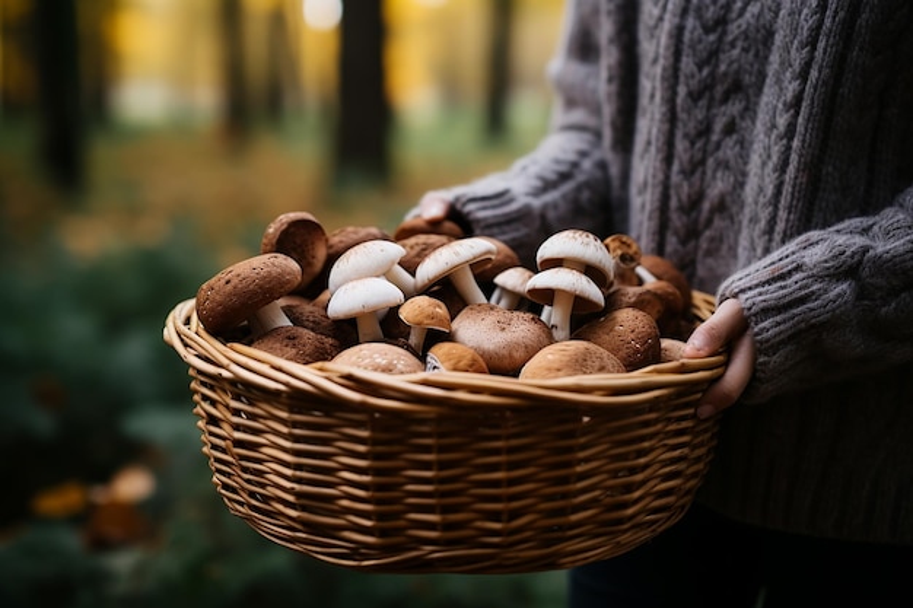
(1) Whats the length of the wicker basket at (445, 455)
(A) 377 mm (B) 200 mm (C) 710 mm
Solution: (A)
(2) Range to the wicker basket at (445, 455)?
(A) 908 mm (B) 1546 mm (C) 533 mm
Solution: (A)
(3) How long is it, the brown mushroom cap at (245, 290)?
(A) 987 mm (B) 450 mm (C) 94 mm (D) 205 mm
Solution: (C)
